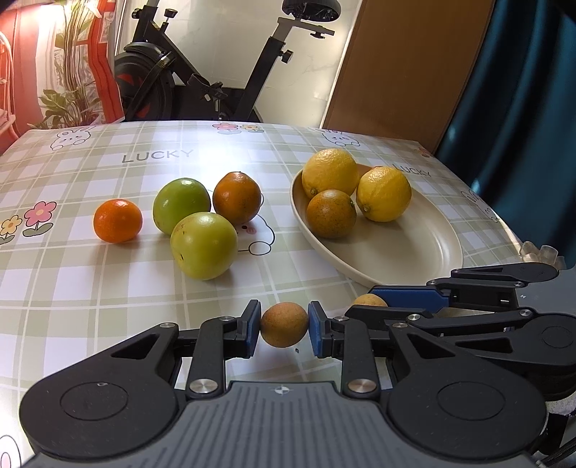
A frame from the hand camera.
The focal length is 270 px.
The camera depth at pixel (469, 64) is 0.43 m.
Looking through the camera, pixel (150, 357) is about 0.07 m away.
Pixel (302, 70) sits 1.03 m from the camera.
distance from pixel (431, 258) to pixel (148, 319) is roughly 0.27 m
Pixel (148, 319) sits 0.16 m from the camera.
Along the camera's viewing axis, pixel (99, 340) is 0.13 m out.
